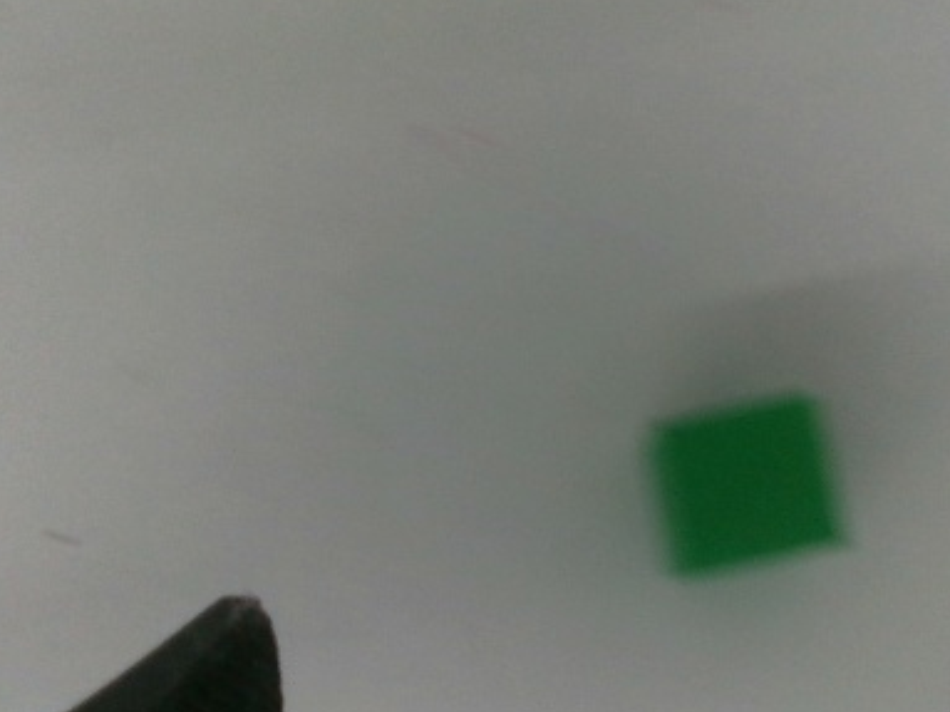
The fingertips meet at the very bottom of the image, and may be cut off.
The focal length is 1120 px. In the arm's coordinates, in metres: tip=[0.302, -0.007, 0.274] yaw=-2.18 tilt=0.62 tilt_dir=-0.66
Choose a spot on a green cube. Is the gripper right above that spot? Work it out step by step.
Green cube: at (745, 482)
Spot straight below the gripper: (549, 689)
Gap right in the image ≈ 0.057 m
Gap up in the image ≈ 0.060 m
Image right, in the arm's axes = (cos(yaw), sin(yaw)) = (cos(-2.18), sin(-2.18)) = (-0.572, -0.820)
Image up, in the arm's axes = (-sin(yaw), cos(yaw)) = (0.820, -0.572)
Move = gap right · image right + gap up · image up = 0.057 · (-0.572, -0.820) + 0.060 · (0.820, -0.572) = (0.017, -0.081) m
New position = tip + move = (0.302, -0.007) + (0.017, -0.081) = (0.319, -0.088) m
Distance to move = √(0.017² + (-0.081)²) = 0.083 m
Lined up (within 0.02 m)? 0.083 ≥ 0.02, so no
